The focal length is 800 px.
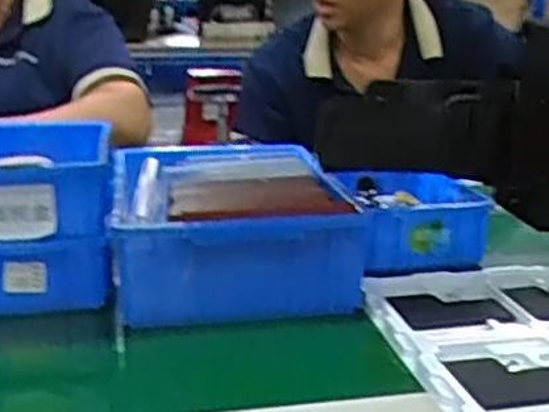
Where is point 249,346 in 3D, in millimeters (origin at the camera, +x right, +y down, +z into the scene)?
(-19, 108, 617)

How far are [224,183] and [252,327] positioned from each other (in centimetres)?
15.8

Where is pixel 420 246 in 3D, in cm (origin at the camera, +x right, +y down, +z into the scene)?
(13.5, 3.8, 74.0)

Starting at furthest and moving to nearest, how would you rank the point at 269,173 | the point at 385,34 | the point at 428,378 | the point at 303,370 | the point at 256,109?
the point at 256,109 → the point at 385,34 → the point at 269,173 → the point at 303,370 → the point at 428,378

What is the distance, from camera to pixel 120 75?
1062 mm

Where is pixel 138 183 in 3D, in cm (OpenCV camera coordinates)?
(-13.4, -2.2, 80.3)

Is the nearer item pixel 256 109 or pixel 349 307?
pixel 349 307

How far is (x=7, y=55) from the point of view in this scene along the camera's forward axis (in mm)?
1152

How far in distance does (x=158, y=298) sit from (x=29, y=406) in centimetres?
14.3

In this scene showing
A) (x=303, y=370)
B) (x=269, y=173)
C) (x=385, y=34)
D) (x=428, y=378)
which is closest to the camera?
(x=428, y=378)

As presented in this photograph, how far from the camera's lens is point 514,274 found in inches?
26.35

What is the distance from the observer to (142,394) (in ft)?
2.095

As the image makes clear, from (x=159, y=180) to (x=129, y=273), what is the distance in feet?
0.544

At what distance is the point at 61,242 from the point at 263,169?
8.20 inches

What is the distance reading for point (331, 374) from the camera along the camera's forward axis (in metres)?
0.614

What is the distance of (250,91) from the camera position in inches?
48.47

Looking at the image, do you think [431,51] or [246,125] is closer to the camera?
[431,51]

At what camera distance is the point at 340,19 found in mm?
1058

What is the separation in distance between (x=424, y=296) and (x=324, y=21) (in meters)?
0.534

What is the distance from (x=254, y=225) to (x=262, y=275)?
0.055 m

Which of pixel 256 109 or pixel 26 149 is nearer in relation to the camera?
pixel 26 149

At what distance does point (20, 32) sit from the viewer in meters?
1.150

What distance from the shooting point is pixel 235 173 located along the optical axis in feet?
2.517
